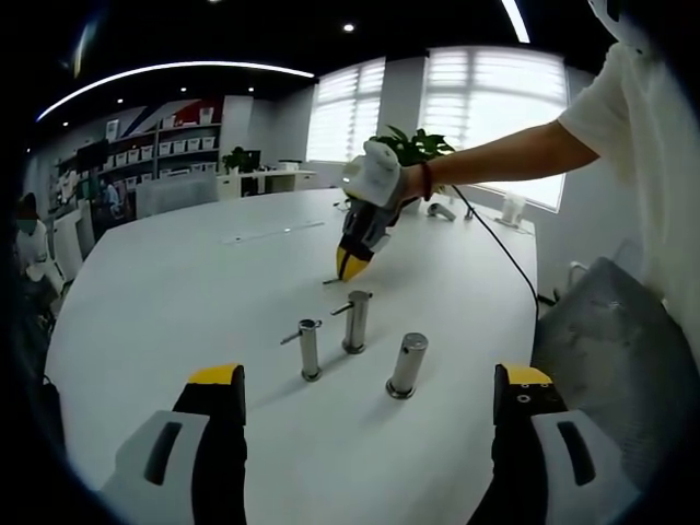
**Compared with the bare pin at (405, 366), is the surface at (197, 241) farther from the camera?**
Yes

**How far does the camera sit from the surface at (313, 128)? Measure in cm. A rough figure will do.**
369 cm

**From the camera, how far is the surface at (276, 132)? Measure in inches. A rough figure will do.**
175 in

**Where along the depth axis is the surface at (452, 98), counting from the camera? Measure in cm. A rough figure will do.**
200 cm

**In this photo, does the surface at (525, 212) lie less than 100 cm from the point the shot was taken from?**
No

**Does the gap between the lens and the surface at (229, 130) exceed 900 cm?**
No

